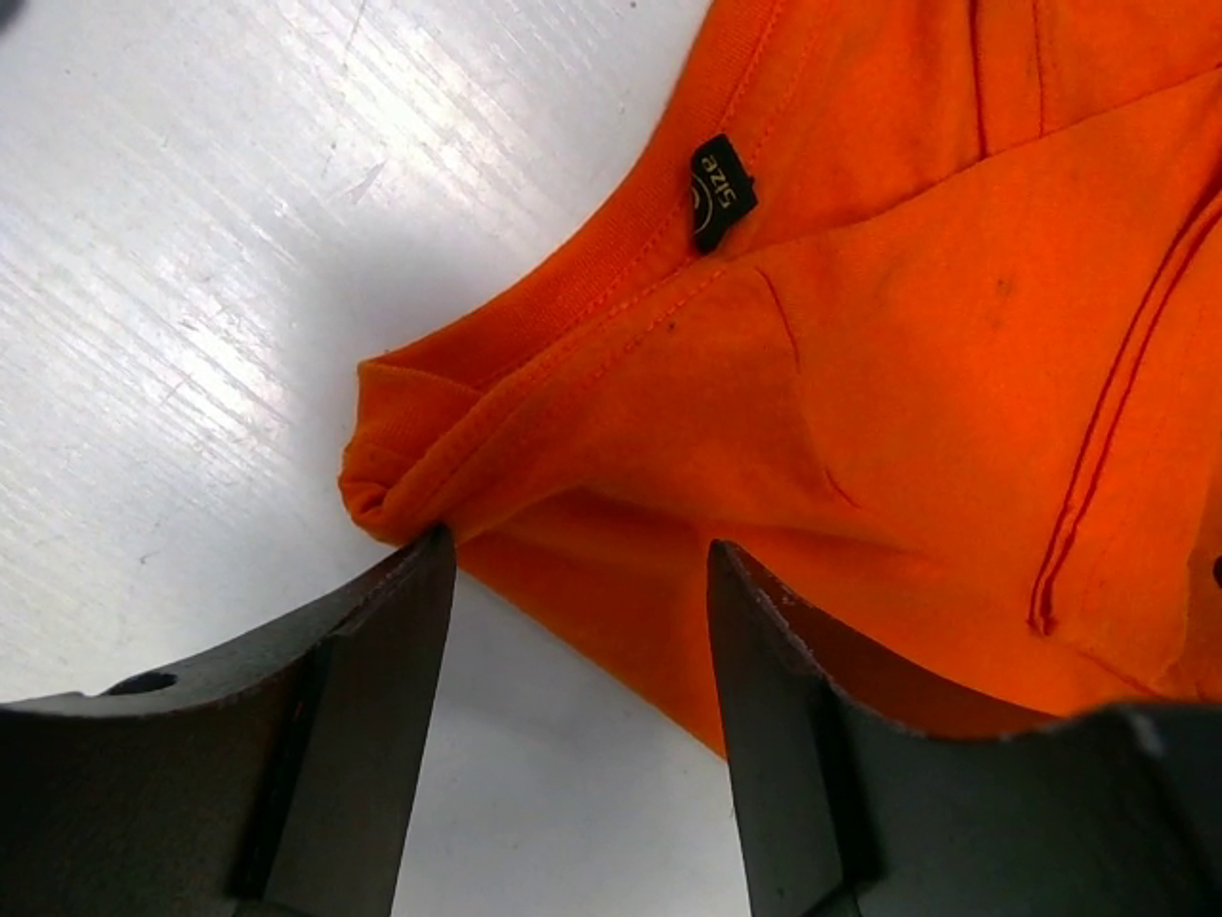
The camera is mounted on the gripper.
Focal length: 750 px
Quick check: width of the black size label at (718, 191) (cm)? 1.2cm.
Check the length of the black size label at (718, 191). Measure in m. 0.019m.
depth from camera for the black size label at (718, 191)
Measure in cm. 15.1cm.
